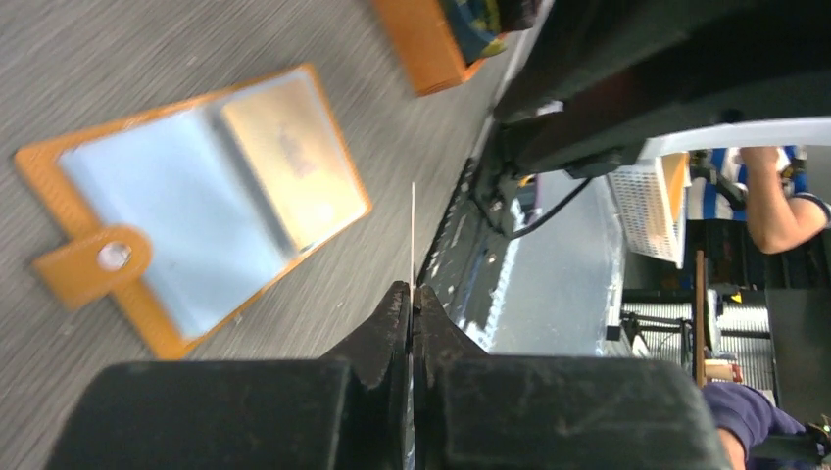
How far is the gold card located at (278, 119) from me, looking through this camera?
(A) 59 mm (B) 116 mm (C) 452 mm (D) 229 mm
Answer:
(D) 229 mm
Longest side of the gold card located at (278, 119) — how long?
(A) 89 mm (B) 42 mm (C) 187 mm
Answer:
(A) 89 mm
